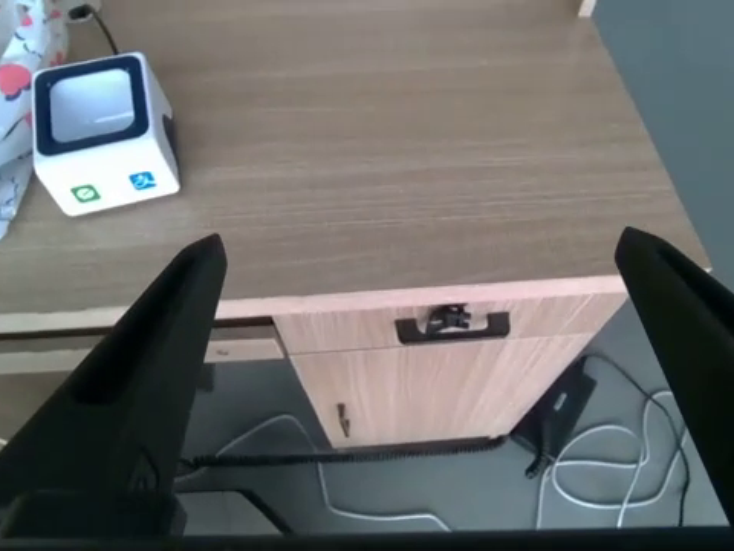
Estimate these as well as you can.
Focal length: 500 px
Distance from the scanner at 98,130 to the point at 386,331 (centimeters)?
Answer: Approximately 29.5 cm
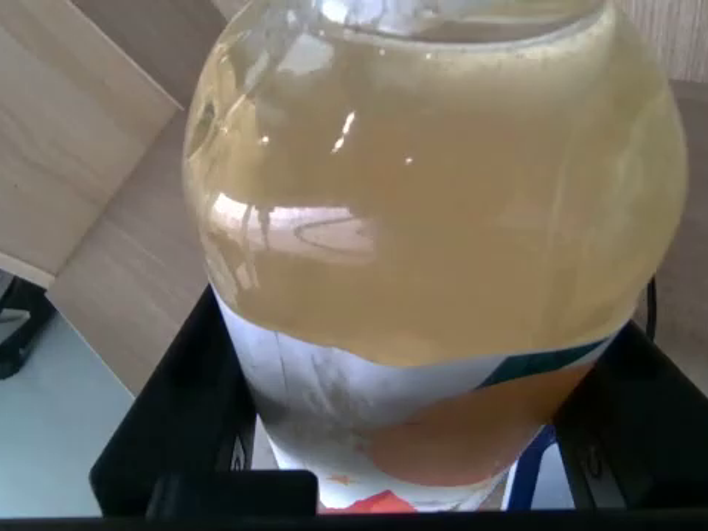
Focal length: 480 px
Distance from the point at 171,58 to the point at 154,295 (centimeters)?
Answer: Approximately 33.2 cm
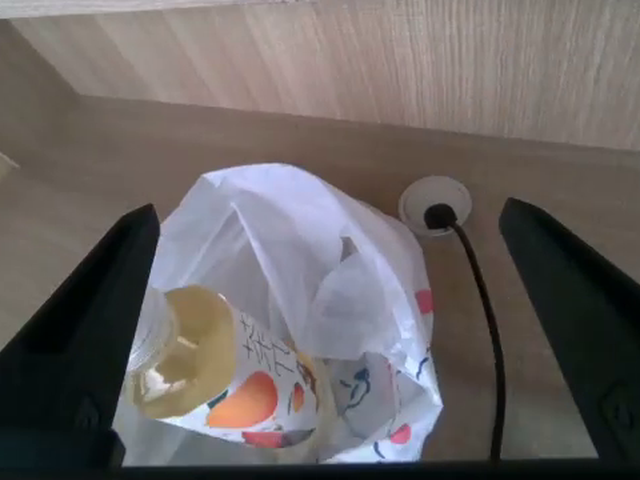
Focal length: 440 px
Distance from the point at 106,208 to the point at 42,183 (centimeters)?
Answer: Approximately 14.2 cm
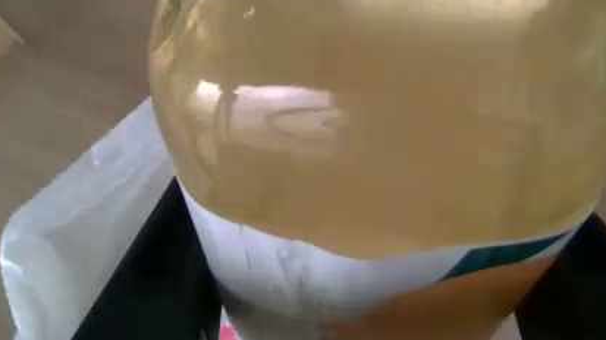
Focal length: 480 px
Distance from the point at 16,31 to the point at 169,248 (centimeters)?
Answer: Approximately 75.4 cm
